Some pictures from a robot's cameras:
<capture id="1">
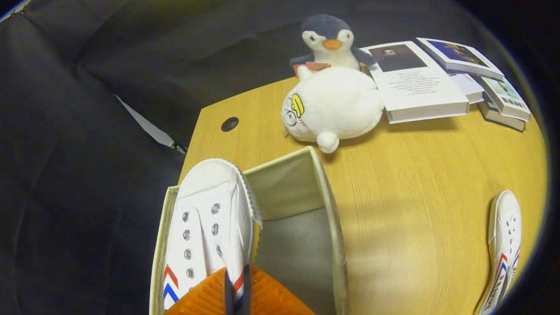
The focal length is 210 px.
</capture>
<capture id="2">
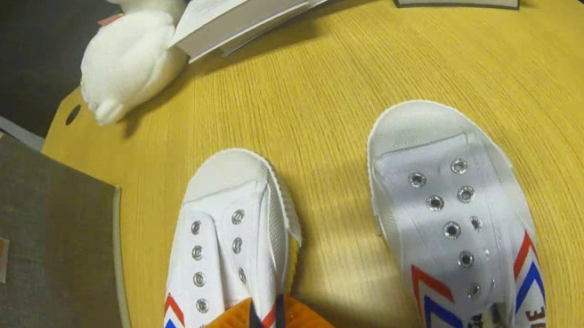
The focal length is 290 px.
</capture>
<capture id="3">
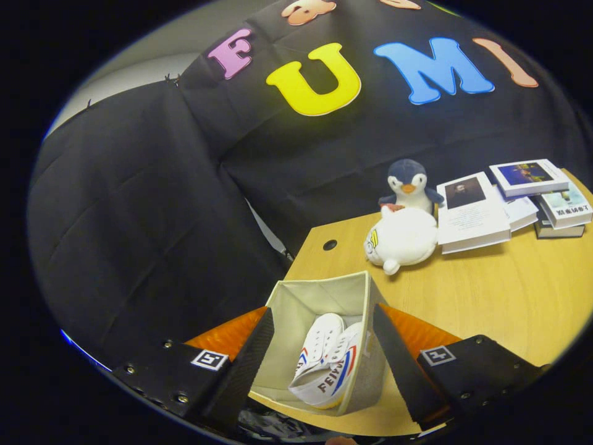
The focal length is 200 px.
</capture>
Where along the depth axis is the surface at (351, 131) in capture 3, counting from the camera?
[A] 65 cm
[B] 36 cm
A

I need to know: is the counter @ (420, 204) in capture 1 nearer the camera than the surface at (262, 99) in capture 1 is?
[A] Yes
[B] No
A

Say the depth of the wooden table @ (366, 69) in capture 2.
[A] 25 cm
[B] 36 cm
A

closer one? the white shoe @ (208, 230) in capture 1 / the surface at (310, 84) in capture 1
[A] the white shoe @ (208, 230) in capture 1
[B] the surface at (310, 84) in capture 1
A

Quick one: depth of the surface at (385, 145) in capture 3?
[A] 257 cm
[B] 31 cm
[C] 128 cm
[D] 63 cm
D

